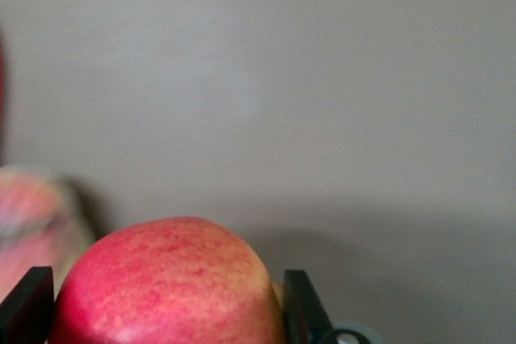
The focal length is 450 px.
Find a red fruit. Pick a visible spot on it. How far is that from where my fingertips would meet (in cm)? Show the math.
Where the fingertips would meet: at (172, 283), depth ~ 16.4 cm
Red fruit: at (169, 309), depth ~ 11.9 cm
Forward = object depth - fingertip depth = 11.9 - 16.4 = -4.5 cm
Right of the fingertips ~ 0.2 cm
Down from the fingertips ~ -0.9 cm
Distance = sqrt(forward**2 + right**2 + down**2) = sqrt((-4.5)**2 + 0.2**2 + (-0.9)**2) = 4.6 cm
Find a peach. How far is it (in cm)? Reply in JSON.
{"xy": [15, 219], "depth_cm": 24.3}
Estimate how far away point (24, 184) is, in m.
0.254
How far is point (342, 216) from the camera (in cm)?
26.0
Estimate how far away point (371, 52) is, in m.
0.260
